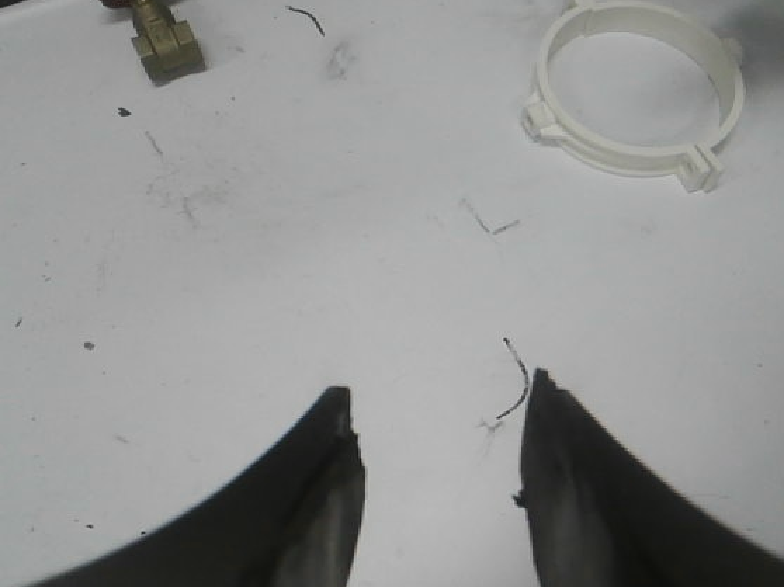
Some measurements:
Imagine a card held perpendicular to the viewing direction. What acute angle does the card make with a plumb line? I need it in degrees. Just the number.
65
